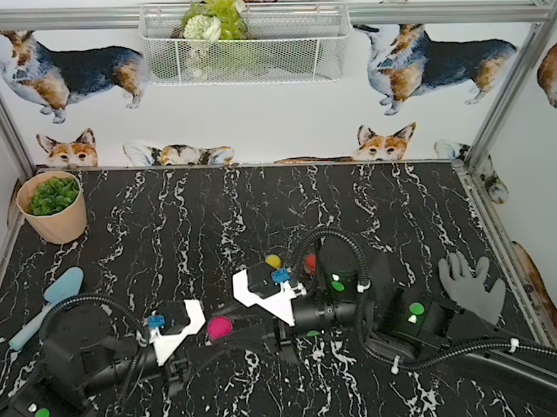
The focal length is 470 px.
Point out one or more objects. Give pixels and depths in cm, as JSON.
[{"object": "beige pot with green plant", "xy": [50, 201], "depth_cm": 101.7}, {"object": "green fern plant", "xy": [218, 16], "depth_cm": 83.9}]
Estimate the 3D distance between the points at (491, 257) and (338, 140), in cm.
45.7
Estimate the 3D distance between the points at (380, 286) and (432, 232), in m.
0.663
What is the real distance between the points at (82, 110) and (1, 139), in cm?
20.9
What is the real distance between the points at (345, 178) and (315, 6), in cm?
44.9
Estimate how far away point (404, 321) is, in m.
0.524
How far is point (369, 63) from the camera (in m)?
1.073
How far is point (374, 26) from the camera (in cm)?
100.1
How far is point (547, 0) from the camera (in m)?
0.935
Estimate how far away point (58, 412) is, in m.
0.517
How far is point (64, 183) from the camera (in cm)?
104.5
